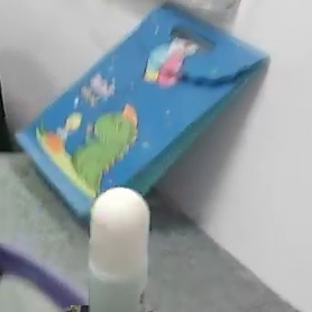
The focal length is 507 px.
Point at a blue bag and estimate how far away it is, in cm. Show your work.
Location: (143, 111)
Opposite edges: (54, 188), (225, 32)
Apparent size = sqrt((225 - 54)^2 + (188 - 32)^2) = 231 px
Actual size ≈ 25.1 cm
Distance = focal length * actual size / apparent size = 507 * 25.1 / 231 = 55.1 cm
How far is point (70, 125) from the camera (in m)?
0.601
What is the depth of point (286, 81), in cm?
51.2
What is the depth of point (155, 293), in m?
0.477
